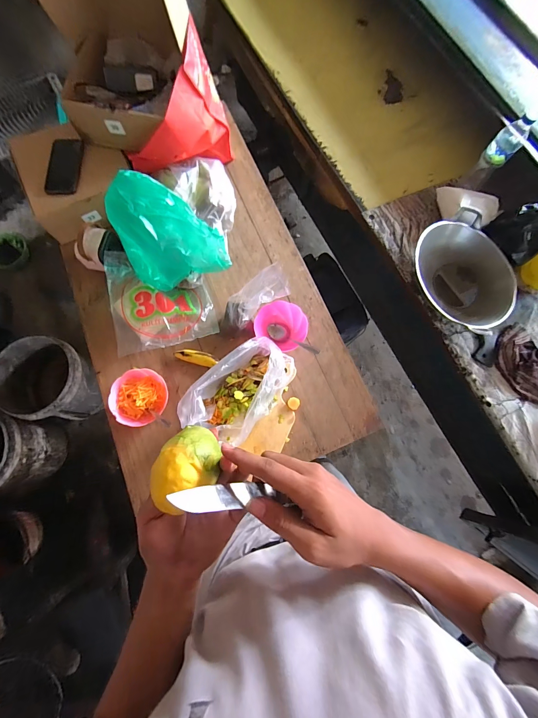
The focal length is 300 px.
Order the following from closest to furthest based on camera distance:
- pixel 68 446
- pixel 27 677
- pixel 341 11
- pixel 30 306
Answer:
pixel 27 677 < pixel 341 11 < pixel 68 446 < pixel 30 306

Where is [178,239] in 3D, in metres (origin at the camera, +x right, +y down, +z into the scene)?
(-0.206, -0.272, 0.684)

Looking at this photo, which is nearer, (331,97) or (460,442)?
(331,97)

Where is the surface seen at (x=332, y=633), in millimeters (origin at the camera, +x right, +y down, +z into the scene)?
(50, 216, 238)

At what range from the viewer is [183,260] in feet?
2.262

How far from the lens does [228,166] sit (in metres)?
0.907

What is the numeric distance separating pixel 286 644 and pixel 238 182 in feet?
3.280

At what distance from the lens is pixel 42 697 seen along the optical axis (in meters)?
0.792

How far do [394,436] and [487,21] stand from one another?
1500 mm

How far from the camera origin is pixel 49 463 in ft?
4.403

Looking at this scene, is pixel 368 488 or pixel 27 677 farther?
pixel 368 488

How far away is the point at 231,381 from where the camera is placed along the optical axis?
0.721 m

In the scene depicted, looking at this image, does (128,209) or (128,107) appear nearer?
(128,209)

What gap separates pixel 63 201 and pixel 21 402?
3.083 ft

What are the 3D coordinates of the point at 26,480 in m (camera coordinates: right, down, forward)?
(-1.061, 0.532, 1.316)

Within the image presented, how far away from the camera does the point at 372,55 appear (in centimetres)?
113.0

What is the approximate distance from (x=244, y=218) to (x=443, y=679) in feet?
3.030

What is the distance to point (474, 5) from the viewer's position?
89.5 cm

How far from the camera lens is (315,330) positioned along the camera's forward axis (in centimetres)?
77.8

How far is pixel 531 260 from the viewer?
2.681 feet

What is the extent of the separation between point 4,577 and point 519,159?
247.7 cm

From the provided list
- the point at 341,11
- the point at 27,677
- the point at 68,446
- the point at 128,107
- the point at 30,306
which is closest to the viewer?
the point at 128,107

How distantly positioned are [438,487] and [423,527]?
19.4 centimetres
